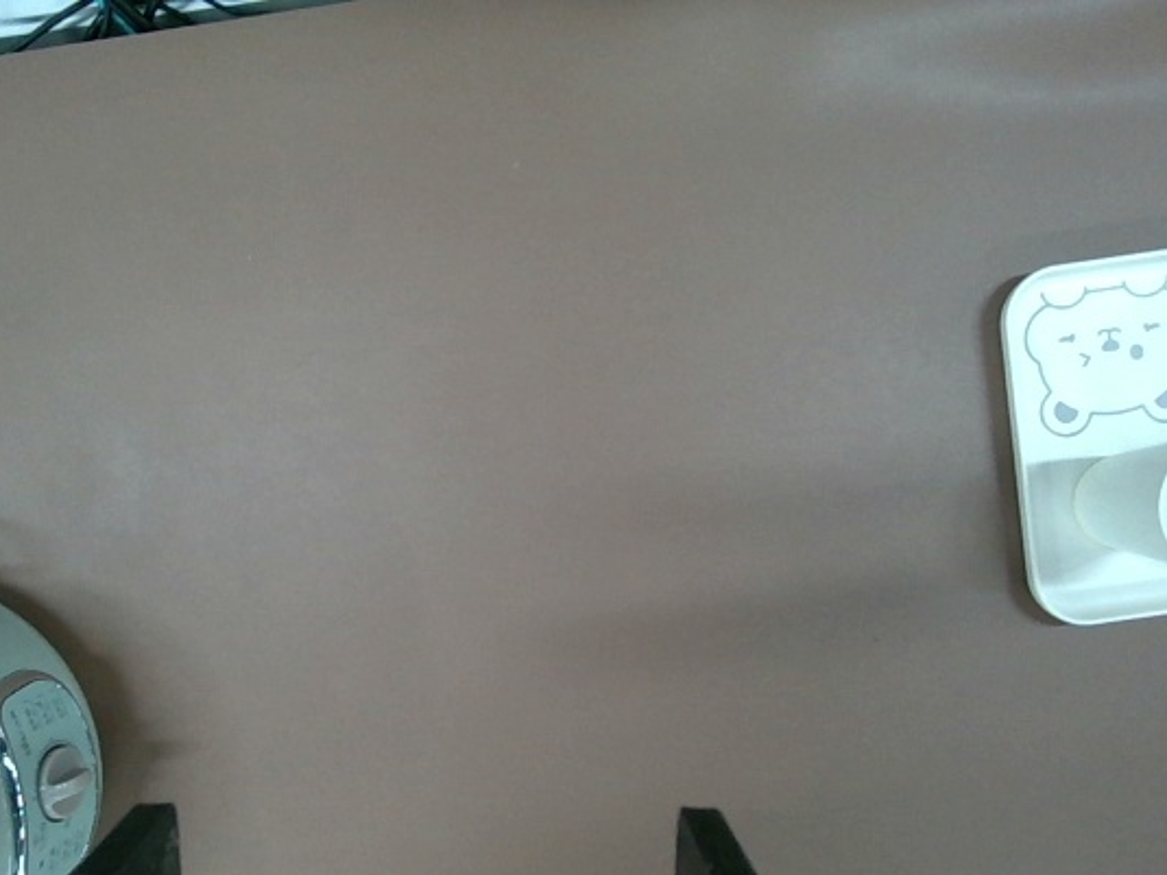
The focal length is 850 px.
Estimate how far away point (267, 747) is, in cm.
54.7
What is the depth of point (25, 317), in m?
0.538
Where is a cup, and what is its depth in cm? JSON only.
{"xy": [1124, 489], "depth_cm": 47.2}
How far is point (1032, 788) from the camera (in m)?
0.535
